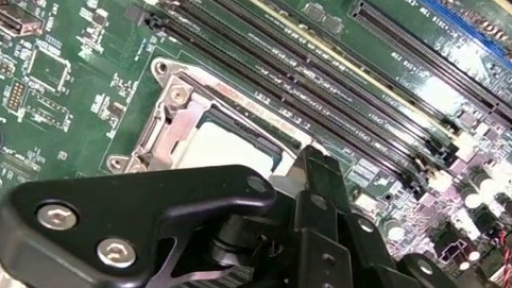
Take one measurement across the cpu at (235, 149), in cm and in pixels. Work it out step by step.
Actual span ≈ 3.8 cm
Edge pixels: (184, 144), (265, 153)
Span in the image = √((265 - 184)² + (153 - 144)²) = 81 px
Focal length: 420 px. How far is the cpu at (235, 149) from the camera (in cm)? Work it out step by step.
Depth = focal length × actual span / span in the image = 420 × 3.8 / 81 = 19.7 cm
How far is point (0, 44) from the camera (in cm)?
18.9
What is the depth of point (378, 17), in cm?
16.6
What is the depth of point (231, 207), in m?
0.10
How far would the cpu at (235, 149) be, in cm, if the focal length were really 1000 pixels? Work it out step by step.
Depth = focal length × actual span / span in the image = 1000 × 3.8 / 81 = 46.9 cm
